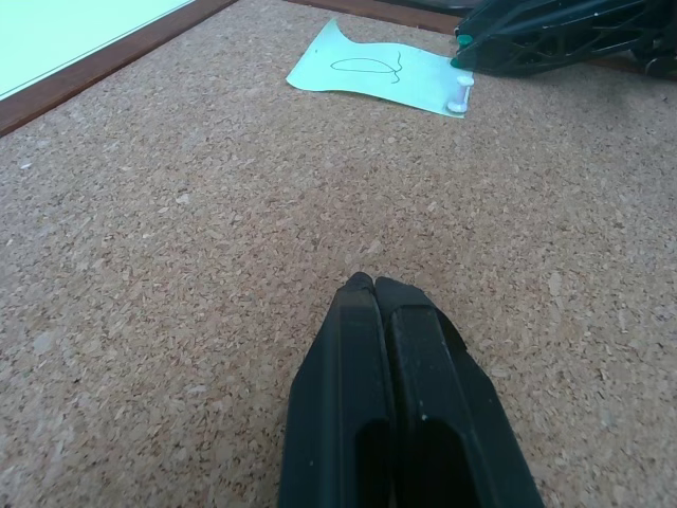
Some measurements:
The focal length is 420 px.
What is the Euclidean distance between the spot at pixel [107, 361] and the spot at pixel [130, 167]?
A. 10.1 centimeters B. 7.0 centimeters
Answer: B. 7.0 centimeters
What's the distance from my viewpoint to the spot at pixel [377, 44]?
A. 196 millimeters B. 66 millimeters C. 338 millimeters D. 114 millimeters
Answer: A. 196 millimeters
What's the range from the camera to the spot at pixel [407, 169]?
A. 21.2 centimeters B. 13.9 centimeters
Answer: B. 13.9 centimeters
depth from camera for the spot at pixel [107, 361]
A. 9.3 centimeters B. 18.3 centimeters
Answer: A. 9.3 centimeters
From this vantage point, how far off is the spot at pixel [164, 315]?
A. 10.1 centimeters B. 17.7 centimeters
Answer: A. 10.1 centimeters
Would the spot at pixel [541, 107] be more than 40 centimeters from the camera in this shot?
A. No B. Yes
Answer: A. No
